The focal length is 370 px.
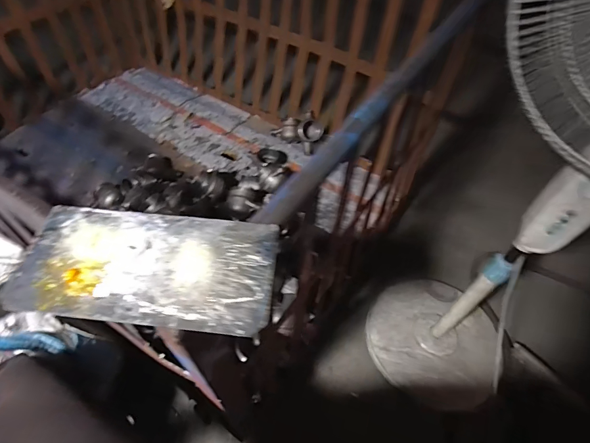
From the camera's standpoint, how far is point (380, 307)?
3.682ft

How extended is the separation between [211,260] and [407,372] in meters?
0.87

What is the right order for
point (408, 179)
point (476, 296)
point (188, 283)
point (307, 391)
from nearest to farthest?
1. point (188, 283)
2. point (476, 296)
3. point (307, 391)
4. point (408, 179)

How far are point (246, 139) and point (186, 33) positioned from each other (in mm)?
502

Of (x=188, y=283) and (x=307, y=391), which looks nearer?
(x=188, y=283)

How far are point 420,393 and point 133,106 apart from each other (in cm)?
141.2

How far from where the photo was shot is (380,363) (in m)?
1.05

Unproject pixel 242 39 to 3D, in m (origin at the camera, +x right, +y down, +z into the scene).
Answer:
(-0.197, -0.671, 1.364)

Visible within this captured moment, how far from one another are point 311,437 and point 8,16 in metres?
1.65

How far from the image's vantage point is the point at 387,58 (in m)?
1.08

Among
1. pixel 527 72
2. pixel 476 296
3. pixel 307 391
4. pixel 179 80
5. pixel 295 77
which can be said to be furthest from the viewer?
pixel 179 80

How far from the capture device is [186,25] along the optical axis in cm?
141.6

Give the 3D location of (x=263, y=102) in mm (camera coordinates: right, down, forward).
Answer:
(-128, -474, 1484)

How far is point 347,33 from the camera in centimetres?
111.5

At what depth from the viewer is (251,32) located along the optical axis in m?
1.33

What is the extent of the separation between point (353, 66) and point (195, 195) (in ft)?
2.06

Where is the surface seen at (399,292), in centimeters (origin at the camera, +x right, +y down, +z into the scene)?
(32.4, 22.5, 118.5)

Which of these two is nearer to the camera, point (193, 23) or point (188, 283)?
point (188, 283)

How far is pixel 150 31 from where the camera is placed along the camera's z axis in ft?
5.15

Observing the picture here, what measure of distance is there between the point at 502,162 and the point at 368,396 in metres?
0.99

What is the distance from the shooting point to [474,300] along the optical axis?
885mm

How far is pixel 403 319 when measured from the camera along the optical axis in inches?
43.76

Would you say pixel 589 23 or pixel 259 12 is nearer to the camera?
pixel 589 23
